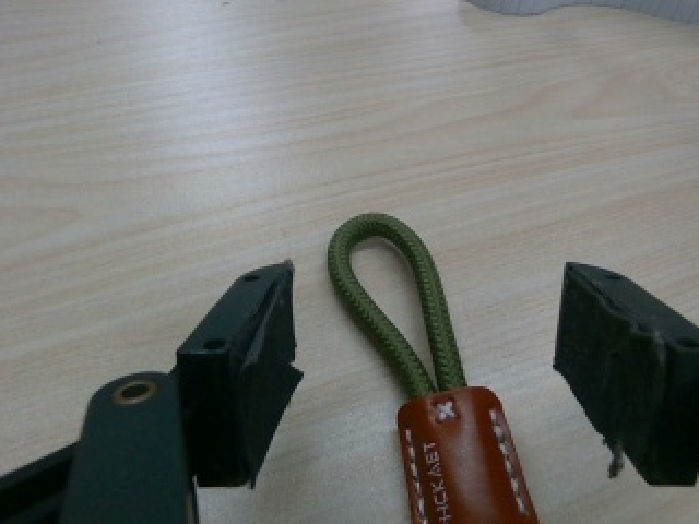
larger camera distance point x=180, y=184 or point x=330, y=308:
point x=180, y=184
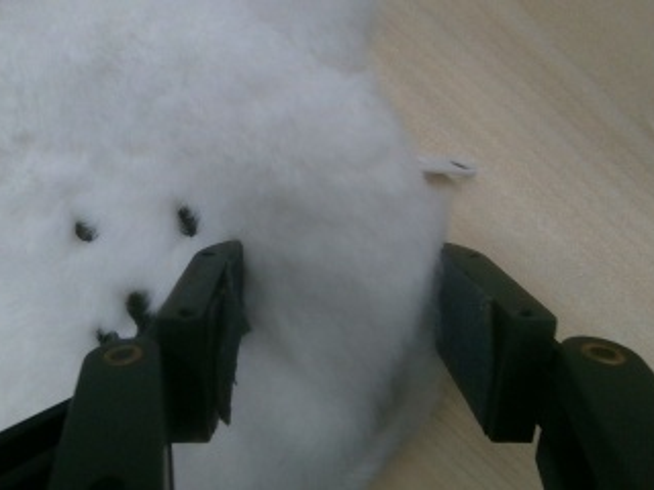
larger camera distance point x=487, y=92 or point x=268, y=248:
point x=487, y=92
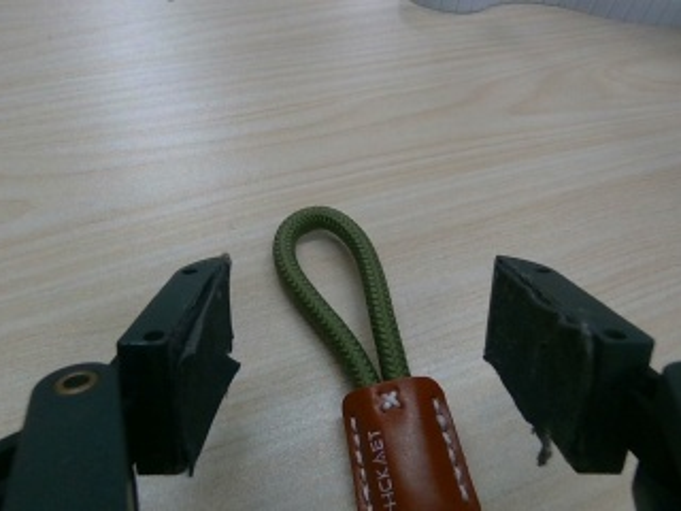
larger camera distance point x=247, y=99 or point x=209, y=169:
point x=247, y=99
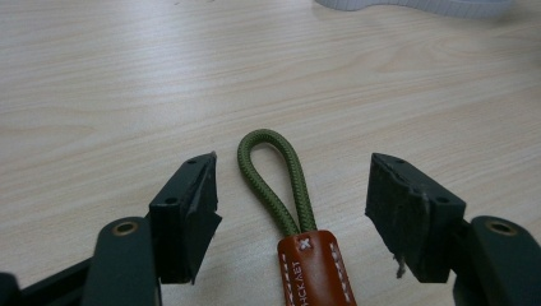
larger camera distance point x=32, y=35 or point x=281, y=240:
point x=32, y=35
